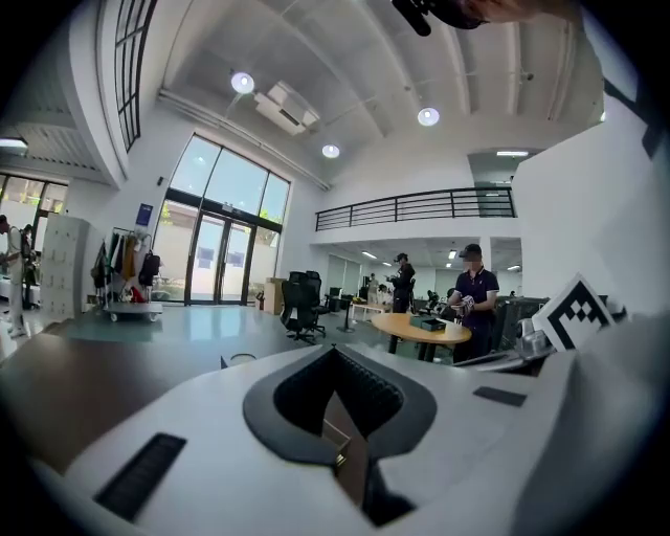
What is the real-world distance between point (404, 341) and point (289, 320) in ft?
8.155

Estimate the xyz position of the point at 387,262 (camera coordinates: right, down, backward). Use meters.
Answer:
(2.599, -0.267, -7.428)

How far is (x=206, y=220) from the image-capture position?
135.64 inches

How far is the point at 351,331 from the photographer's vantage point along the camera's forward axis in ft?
11.762

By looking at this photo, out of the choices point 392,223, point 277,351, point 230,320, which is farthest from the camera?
point 392,223

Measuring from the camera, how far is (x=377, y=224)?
4679mm

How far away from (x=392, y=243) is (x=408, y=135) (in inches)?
153.87

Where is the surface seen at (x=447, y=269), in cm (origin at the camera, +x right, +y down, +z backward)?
(602.0, 9.7, -737.1)

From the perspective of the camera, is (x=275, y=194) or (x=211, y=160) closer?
(x=211, y=160)

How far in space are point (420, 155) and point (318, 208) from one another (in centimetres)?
428.3

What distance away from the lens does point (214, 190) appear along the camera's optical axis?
3473mm

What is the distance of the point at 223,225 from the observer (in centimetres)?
383.4

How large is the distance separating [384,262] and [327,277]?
9.623 ft

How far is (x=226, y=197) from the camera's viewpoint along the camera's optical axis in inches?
149.62

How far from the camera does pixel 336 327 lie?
12.446ft

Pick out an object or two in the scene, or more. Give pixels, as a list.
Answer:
- person [476,297]

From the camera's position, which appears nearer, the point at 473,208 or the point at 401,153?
the point at 473,208

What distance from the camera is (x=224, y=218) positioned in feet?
12.576
